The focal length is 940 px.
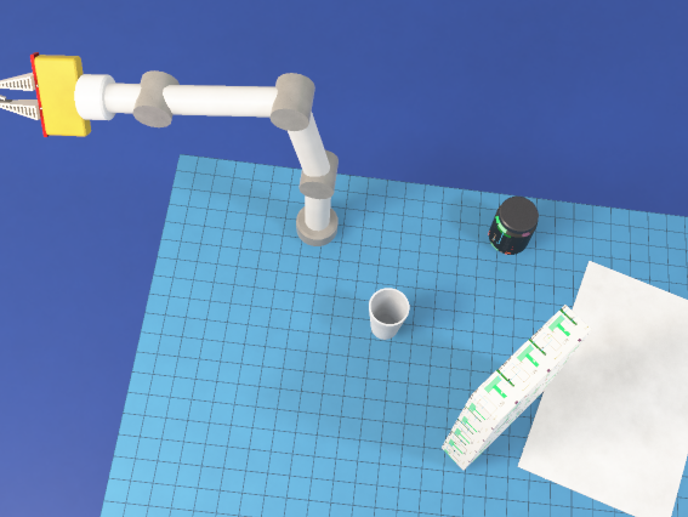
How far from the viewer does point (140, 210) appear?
2.45 meters

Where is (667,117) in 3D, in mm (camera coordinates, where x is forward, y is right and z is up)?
(2653, 926, 404)

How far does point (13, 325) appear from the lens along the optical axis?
2308 millimetres

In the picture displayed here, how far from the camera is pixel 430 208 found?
5.661ft

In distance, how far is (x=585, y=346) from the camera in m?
1.62

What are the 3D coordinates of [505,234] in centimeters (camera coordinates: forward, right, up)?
(162.8, 28.1, 4.1)

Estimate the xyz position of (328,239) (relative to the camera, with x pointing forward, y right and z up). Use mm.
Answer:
(1667, -28, 33)

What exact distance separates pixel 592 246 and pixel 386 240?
379 millimetres

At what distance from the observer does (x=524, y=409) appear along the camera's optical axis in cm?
156.2

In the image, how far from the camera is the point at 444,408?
1.57 meters

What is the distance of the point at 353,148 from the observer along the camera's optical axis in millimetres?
2561

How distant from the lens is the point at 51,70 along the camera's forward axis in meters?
1.38

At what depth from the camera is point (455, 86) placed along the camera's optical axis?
266.3 cm
